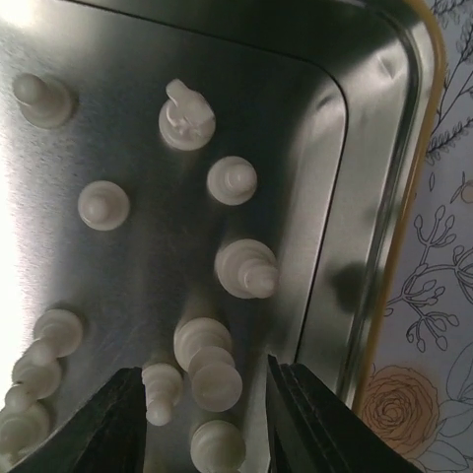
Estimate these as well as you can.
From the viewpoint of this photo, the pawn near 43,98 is 124 mm away.
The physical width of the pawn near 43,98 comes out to 17 mm.
